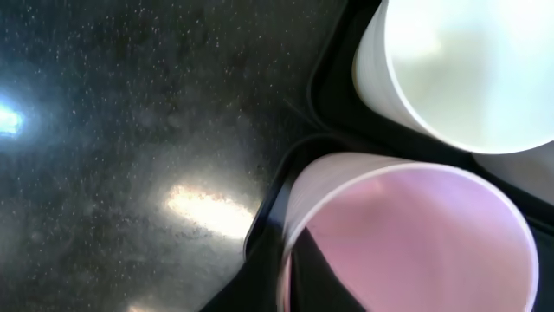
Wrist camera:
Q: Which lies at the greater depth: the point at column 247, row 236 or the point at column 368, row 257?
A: The point at column 247, row 236.
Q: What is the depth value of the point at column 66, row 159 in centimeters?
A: 18.1 cm.
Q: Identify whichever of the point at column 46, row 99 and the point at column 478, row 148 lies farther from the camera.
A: The point at column 46, row 99.
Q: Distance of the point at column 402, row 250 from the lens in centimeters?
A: 12.3 cm.
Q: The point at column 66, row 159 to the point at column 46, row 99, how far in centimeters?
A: 4.0 cm.
